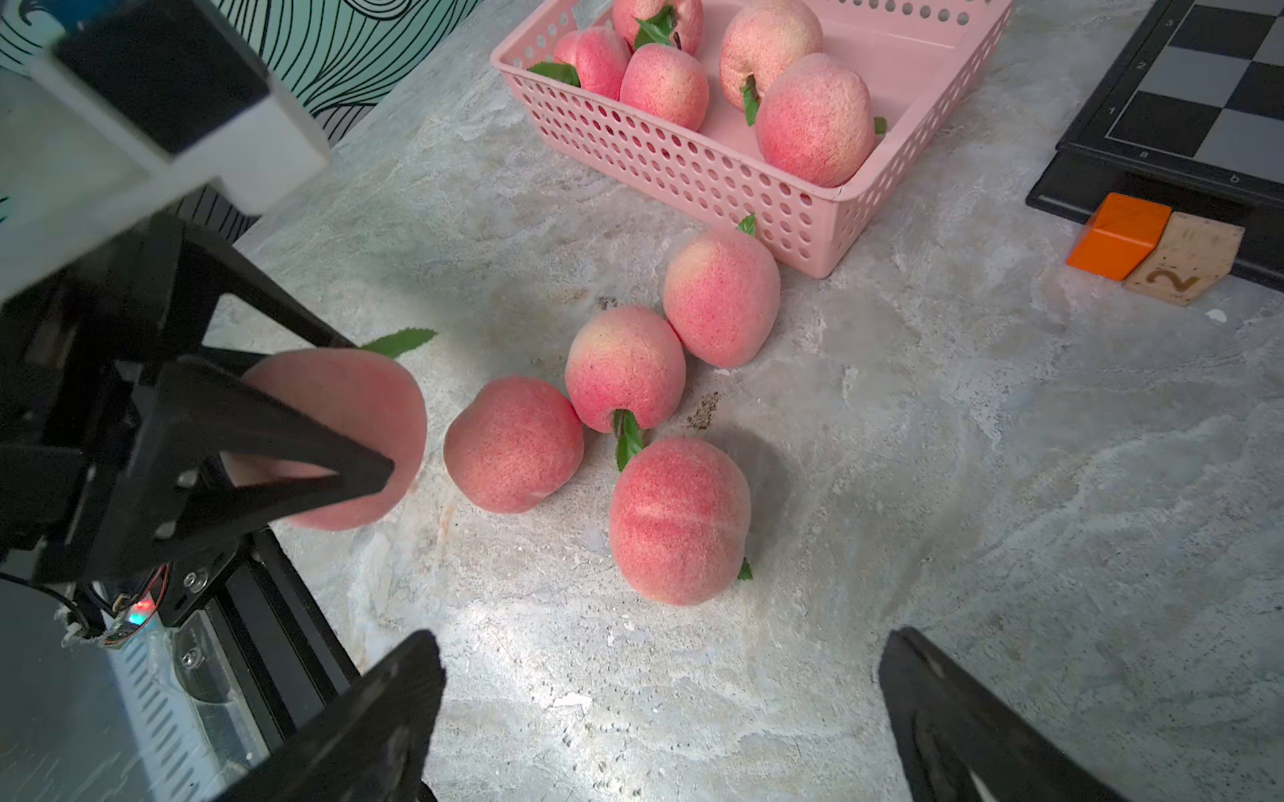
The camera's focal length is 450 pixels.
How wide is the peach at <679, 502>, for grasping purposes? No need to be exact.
Approximately 7 cm
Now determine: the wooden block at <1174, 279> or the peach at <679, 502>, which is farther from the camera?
The wooden block
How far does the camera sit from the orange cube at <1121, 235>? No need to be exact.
Approximately 25 cm
